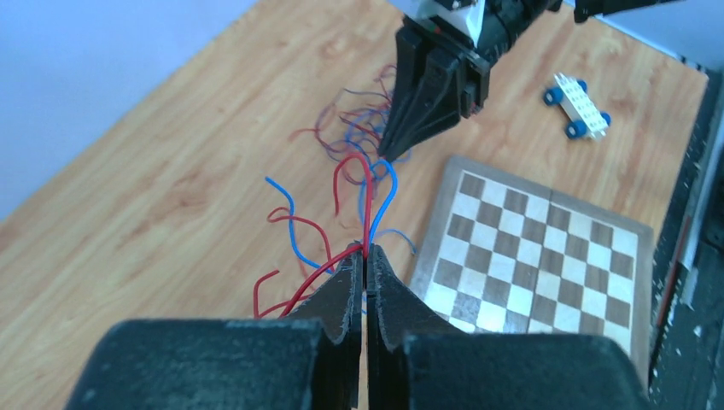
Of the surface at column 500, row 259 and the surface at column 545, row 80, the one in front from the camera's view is the surface at column 500, row 259.
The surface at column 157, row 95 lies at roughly 510 millimetres from the camera.
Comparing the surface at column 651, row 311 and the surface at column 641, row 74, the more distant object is the surface at column 641, row 74.
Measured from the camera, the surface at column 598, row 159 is 547 millimetres away.
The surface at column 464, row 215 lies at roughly 462 millimetres from the camera.
